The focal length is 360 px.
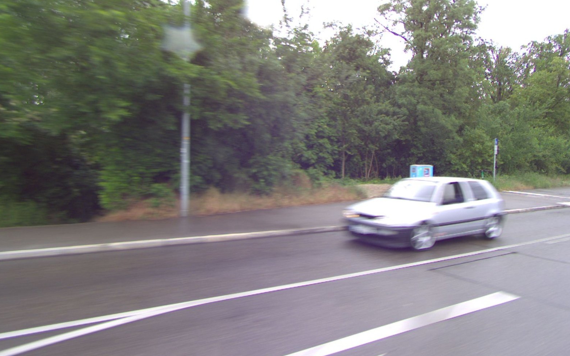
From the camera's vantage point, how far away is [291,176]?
14225mm

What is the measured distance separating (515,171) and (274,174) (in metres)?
23.7

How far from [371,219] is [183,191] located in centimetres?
501

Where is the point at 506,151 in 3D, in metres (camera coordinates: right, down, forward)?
(15.56, -1.78, 24.78)

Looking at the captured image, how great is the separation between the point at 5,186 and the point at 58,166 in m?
1.73

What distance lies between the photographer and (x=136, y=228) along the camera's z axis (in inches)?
390

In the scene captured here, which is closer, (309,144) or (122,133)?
(122,133)

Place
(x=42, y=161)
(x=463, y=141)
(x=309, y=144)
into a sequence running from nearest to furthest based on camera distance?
(x=42, y=161) → (x=309, y=144) → (x=463, y=141)

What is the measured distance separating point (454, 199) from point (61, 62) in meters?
9.45

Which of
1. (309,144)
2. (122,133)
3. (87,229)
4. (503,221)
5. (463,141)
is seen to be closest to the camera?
(87,229)

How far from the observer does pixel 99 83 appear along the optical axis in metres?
8.19

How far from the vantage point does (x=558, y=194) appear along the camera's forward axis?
61.9 feet

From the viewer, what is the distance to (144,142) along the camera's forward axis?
32.1 feet

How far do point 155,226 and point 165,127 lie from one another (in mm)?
2687

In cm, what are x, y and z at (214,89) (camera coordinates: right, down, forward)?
(-174, -210, 872)

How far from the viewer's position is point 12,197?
34.4 feet

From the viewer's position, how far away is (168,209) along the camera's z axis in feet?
32.3

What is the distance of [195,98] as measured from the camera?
9817 mm

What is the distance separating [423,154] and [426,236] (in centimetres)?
2243

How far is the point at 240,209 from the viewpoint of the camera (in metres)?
10.9

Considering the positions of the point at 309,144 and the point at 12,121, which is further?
the point at 309,144

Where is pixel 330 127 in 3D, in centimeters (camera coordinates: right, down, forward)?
(291, -315, 2280)

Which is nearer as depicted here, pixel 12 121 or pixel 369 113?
pixel 12 121
